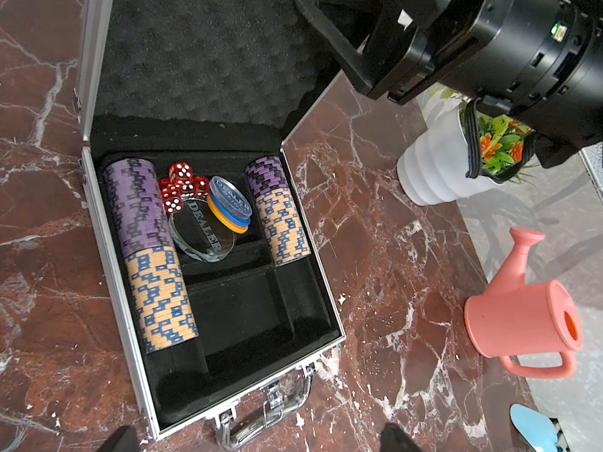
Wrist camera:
**Question:** Which is more close to camera, the surface at (454, 340) or the surface at (287, 324)? Reply in plain English.
**Answer:** Weighing the surface at (454, 340) against the surface at (287, 324) for camera distance, the nearer is the surface at (287, 324).

**Question:** The surface at (55, 410) closer than the surface at (355, 136)? Return a boolean.
**Answer:** true

**Question:** Distance of the surface at (130, 259) from the lens? Reply in plain English.
**Answer:** From the lens, the surface at (130, 259) is about 22.3 cm away.

